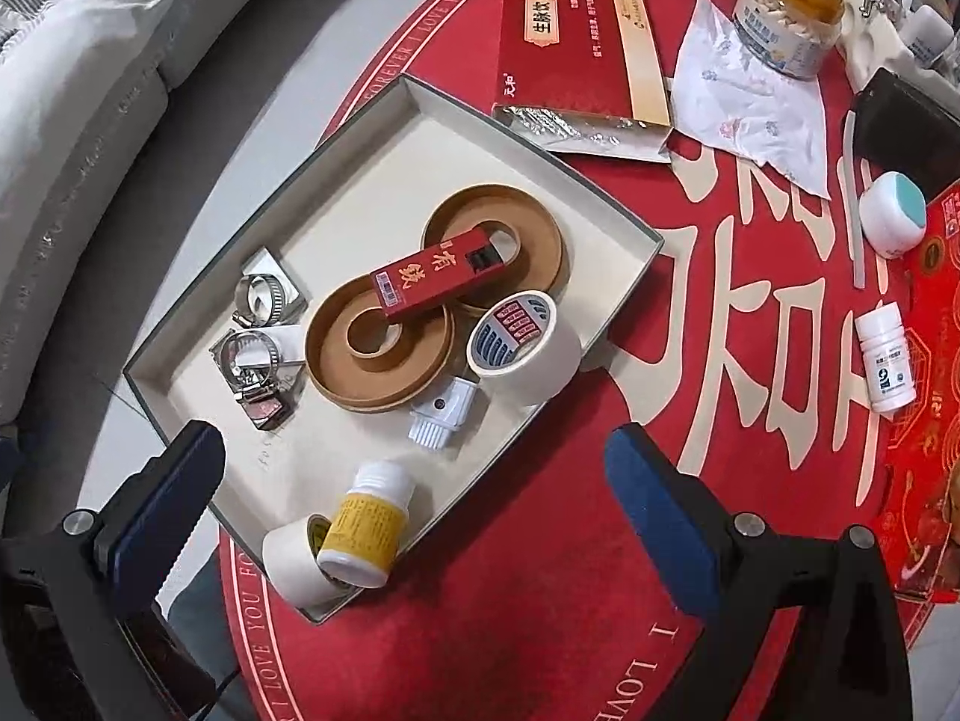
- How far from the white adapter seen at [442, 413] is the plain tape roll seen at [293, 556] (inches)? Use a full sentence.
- The plain tape roll seen at [293, 556] and the white adapter seen at [442, 413] are 4.2 in apart.
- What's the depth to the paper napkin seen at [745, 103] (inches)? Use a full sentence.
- The z-distance from the camera to the paper napkin seen at [745, 103] is 10.8 in.
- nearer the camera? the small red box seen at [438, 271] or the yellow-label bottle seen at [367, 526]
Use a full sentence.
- Of the two, the small red box seen at [438, 271] and the yellow-label bottle seen at [367, 526], the one nearest the camera is the yellow-label bottle.
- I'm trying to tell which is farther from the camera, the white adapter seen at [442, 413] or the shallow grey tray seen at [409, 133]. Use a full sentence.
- Measured from the camera, the farther of the white adapter seen at [442, 413] and the shallow grey tray seen at [409, 133] is the shallow grey tray.
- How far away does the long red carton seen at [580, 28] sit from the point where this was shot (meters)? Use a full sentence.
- Along the camera's viewing axis, the long red carton seen at [580, 28] is 0.300 m out.
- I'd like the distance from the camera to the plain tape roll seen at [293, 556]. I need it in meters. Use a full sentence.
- Along the camera's viewing axis, the plain tape roll seen at [293, 556] is 0.196 m out.
